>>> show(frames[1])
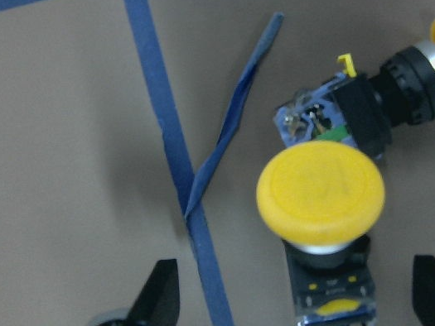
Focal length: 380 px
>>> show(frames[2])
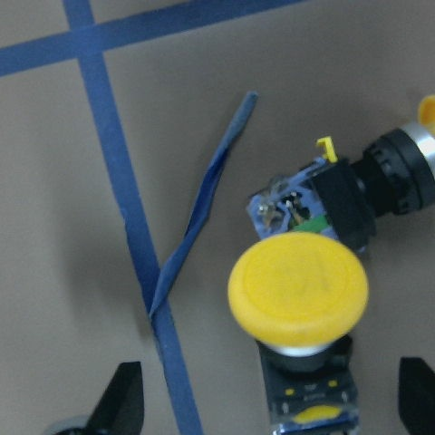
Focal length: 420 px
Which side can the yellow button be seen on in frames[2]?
right
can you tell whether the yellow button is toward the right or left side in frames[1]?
right
